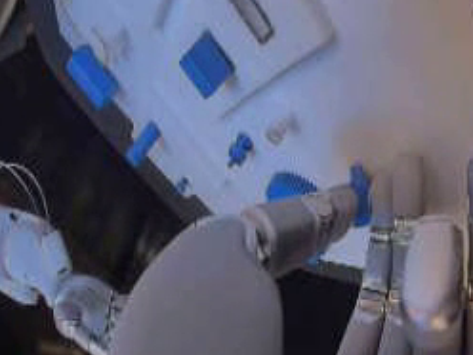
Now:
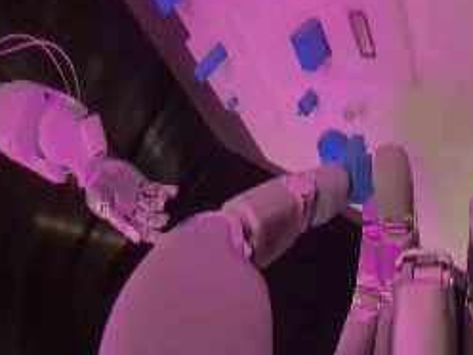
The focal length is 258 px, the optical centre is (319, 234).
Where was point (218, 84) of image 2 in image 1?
[165, 168]
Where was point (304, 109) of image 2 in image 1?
[236, 158]
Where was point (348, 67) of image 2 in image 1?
[254, 71]
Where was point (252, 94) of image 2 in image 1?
[196, 166]
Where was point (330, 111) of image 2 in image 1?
[261, 146]
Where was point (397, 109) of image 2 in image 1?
[329, 98]
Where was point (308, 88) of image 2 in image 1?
[237, 132]
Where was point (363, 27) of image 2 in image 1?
[247, 1]
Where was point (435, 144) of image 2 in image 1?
[391, 121]
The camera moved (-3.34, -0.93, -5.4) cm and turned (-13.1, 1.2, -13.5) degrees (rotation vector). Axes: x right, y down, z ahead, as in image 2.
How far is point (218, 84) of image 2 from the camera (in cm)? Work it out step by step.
Same point in image 1: (165, 168)
Lens distortion: too large to triangulate
Depth ~ 31.6 cm
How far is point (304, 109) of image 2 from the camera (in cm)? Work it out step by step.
Same point in image 1: (236, 158)
Lens distortion: too large to triangulate
Depth ~ 20.9 cm
